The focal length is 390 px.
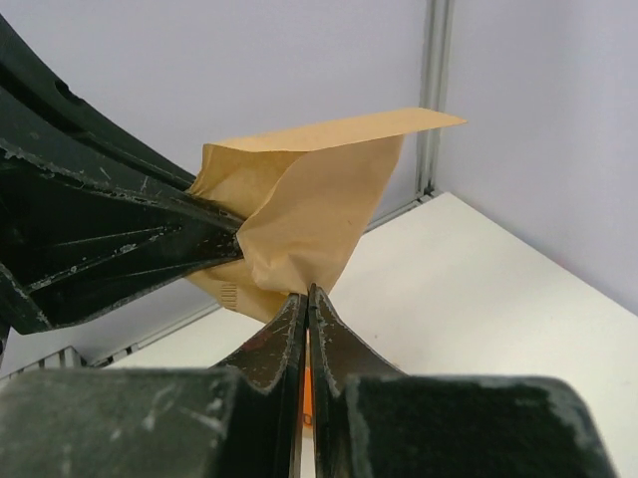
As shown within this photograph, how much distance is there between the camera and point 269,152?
12.2 centimetres

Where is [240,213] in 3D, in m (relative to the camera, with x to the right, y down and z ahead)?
(-0.028, -0.010, 0.140)

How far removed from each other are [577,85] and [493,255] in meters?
0.281

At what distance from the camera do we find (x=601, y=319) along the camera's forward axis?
1.819 feet

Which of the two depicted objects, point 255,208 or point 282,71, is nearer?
point 255,208

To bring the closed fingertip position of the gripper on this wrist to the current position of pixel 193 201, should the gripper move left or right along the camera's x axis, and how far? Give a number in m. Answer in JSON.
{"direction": "left", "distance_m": 0.038}

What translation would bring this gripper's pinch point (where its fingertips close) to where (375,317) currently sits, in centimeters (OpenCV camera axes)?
(9.1, 9.5, 45.4)

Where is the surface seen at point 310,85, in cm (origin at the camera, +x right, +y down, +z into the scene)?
(-1.3, -23.7, 58.7)

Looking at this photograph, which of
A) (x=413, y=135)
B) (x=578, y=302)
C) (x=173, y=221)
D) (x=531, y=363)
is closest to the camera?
(x=173, y=221)

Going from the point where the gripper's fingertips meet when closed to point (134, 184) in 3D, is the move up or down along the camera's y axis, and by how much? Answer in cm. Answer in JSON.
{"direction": "up", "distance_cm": 3.7}

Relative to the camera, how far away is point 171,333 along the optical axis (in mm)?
635

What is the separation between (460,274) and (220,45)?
19.39 inches

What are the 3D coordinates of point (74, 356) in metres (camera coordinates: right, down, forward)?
(-0.391, 0.182, 0.617)

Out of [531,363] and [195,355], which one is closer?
[531,363]

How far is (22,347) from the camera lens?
581 millimetres

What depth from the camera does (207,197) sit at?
13.6 cm

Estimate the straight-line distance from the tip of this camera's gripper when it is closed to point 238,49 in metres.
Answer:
0.459

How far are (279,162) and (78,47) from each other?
427 millimetres

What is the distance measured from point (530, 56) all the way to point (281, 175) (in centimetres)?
56.4

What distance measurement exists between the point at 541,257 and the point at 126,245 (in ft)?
2.226

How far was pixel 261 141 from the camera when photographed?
0.390 ft

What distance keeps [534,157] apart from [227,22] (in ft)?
1.585

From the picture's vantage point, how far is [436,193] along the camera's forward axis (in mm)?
823

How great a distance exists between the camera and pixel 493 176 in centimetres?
68.4

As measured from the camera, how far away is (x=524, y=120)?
1.922 ft

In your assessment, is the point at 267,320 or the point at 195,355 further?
the point at 195,355

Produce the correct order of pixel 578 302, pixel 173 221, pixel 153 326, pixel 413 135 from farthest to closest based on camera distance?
pixel 413 135 > pixel 153 326 > pixel 578 302 > pixel 173 221
